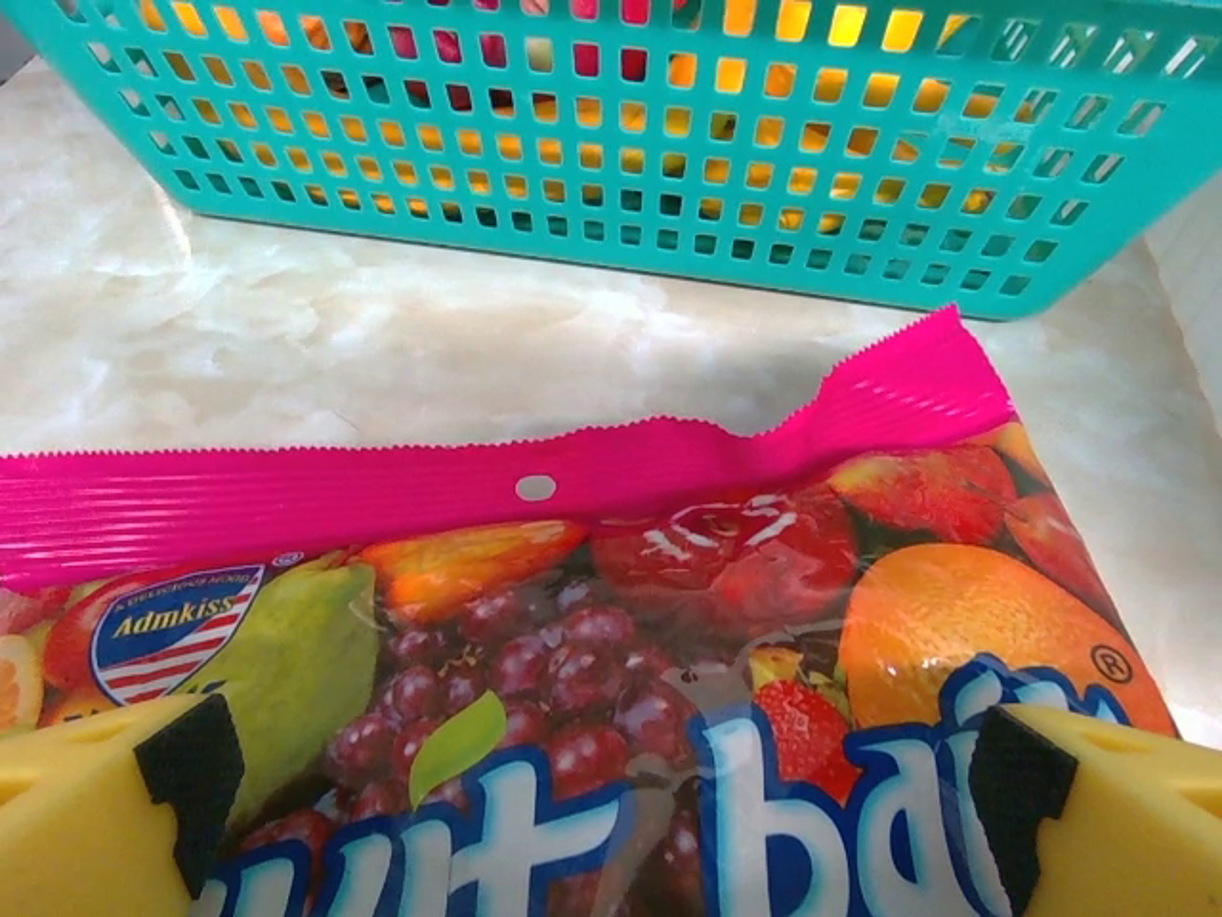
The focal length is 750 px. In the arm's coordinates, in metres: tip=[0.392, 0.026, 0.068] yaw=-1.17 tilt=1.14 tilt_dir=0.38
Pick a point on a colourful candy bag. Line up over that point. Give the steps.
Colourful candy bag: at (760, 648)
Spot straight below the gripper: (601, 766)
Offset right in the image ≈ 0.024 m
Offset up in the image ≈ 0.017 m
Image right, in the arm's axes = (cos(yaw), sin(yaw)) = (cos(-1.17), sin(-1.17)) = (0.390, -0.921)
Image up, in the arm's axes = (-sin(yaw), cos(yaw)) = (0.921, 0.390)
Move = offset right · image right + offset up · image up = 0.024 · (0.390, -0.921) + 0.017 · (0.921, 0.390) = (0.025, -0.015) m
New position = tip + move = (0.392, 0.026) + (0.025, -0.015) = (0.417, 0.011) m
Length of the move = √(0.025² + (-0.015)²) = 0.029 m
Lined up before the move (within 0.02 m)? 0.029 ≥ 0.02, so no
